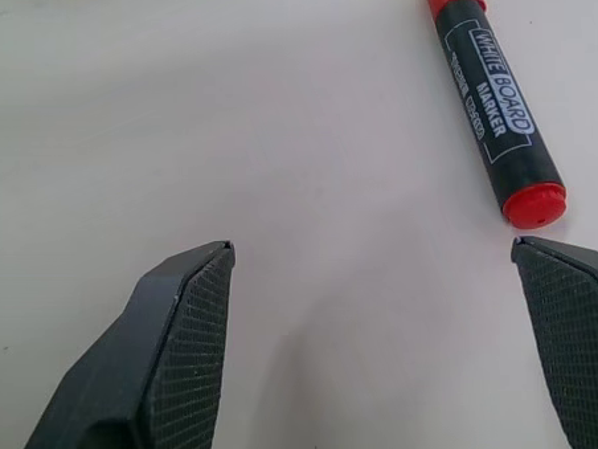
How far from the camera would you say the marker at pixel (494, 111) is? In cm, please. ~15.7cm
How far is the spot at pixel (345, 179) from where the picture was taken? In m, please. ~0.152m
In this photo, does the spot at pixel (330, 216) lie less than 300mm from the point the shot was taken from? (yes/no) yes
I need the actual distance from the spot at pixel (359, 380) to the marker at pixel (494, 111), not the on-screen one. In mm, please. ~93mm
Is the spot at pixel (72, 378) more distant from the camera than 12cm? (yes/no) no
